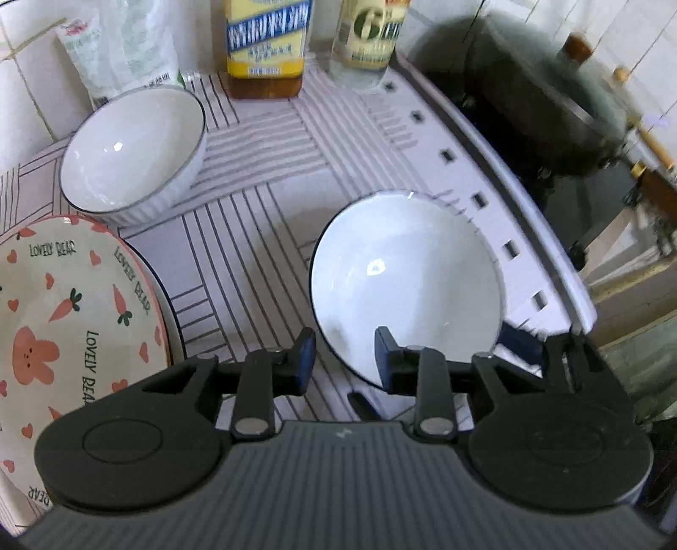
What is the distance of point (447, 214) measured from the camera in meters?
0.17

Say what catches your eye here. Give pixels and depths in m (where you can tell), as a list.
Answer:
- striped mat [254, 237]: 0.220 m
- bear-print plate [72, 322]

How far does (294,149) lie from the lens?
0.26 metres

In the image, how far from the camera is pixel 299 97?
0.28 metres

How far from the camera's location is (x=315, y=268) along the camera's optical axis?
0.15m

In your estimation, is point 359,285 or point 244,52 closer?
point 359,285

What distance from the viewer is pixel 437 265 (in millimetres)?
176

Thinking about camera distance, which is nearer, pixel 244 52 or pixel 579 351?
pixel 579 351

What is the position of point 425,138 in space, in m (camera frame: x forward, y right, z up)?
(0.296, 0.085, 0.126)

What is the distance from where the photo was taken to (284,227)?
228 mm

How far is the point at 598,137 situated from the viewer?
242 mm

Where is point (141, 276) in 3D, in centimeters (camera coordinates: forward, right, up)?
(14.6, -10.9, -0.7)

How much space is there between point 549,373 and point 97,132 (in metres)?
0.34

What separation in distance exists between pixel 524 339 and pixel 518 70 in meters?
0.28

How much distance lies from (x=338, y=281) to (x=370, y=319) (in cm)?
2.7

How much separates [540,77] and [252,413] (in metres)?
0.37

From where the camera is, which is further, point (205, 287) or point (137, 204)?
point (205, 287)

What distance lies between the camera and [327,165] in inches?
10.11
